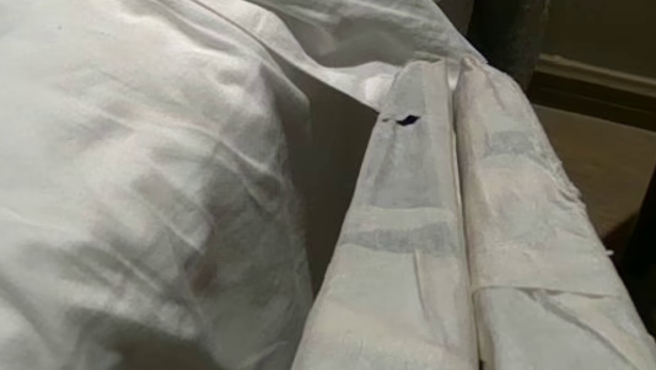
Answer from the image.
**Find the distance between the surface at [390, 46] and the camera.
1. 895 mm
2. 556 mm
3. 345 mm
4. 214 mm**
3

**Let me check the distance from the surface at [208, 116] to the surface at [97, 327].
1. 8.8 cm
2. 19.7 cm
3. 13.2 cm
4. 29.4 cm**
1

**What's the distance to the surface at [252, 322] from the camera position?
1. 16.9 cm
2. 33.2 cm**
2

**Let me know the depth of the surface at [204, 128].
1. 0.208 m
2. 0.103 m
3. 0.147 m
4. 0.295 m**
4

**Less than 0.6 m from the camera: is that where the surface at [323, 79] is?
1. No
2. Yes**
2

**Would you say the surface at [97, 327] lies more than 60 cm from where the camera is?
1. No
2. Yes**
1

